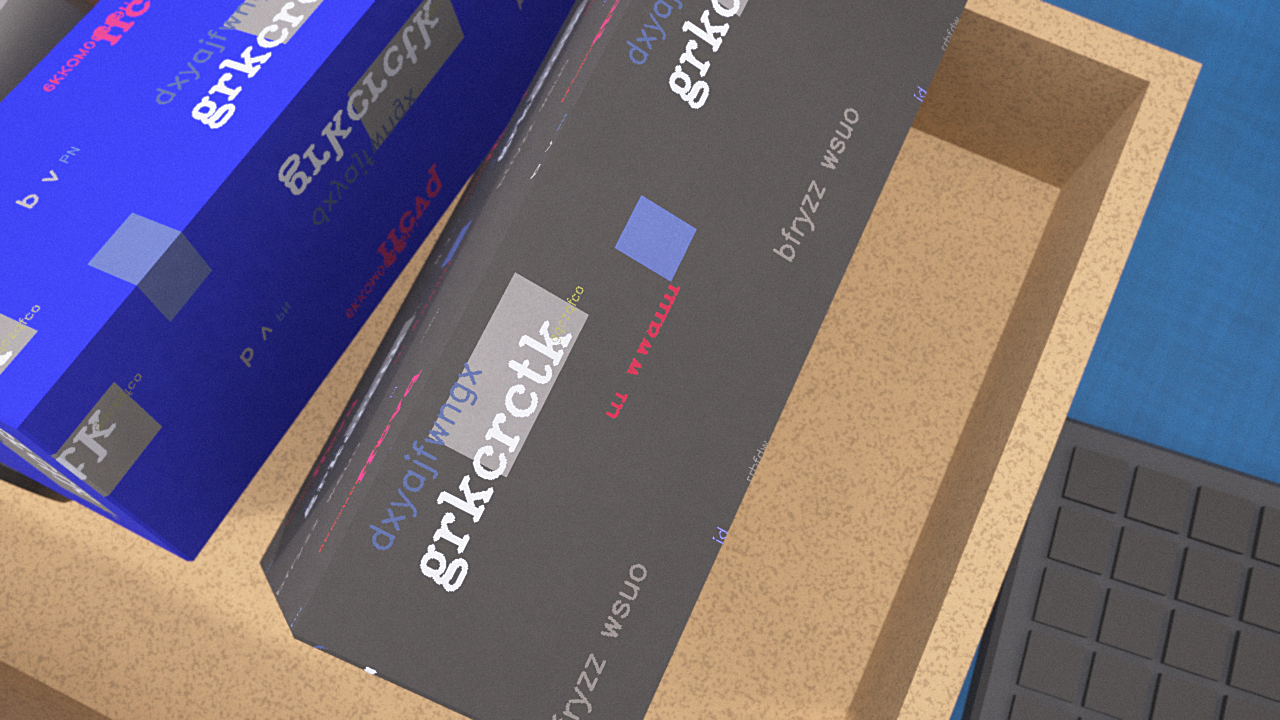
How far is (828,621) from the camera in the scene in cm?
35.0

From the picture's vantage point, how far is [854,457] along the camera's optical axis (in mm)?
363

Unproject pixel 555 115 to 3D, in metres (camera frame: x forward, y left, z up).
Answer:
(0.240, 0.017, 0.050)

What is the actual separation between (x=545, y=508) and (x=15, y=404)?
10.6 centimetres

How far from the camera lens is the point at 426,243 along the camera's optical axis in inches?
15.09

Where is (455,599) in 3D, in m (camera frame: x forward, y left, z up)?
(0.204, 0.032, -0.042)

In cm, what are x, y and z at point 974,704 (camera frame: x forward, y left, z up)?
(33.6, -9.6, -9.9)

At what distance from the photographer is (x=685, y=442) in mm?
221

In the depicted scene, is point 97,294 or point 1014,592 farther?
point 1014,592

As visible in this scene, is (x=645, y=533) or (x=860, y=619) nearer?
(x=645, y=533)

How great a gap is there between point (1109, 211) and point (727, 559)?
0.147m

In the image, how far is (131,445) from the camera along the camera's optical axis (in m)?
0.250

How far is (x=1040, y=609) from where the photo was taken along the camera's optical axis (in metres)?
0.338

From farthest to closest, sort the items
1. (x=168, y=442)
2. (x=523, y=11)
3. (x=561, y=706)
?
(x=523, y=11), (x=168, y=442), (x=561, y=706)

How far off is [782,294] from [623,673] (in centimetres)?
7.9

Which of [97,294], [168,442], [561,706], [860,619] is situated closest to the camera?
[561,706]

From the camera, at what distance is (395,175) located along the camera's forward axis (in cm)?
30.0

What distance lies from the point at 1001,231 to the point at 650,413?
0.680 feet

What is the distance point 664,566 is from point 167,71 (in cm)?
16.4

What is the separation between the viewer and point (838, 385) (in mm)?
369

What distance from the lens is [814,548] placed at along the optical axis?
1.167ft

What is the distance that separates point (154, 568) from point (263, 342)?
0.120 metres
